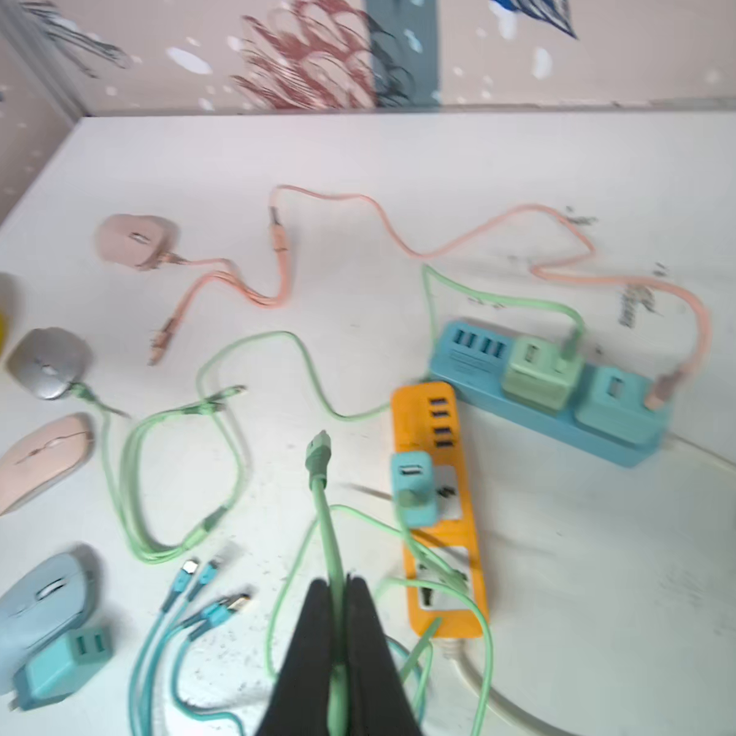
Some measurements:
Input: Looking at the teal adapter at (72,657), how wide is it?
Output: That'd be about 3.9 cm.
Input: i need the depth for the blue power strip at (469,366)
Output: I'd say 32.1 cm.
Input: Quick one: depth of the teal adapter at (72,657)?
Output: 29.0 cm or so.
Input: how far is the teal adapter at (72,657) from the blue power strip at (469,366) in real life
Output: I'd say 34.8 cm.
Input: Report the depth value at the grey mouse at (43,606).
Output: Approximately 32.3 cm.
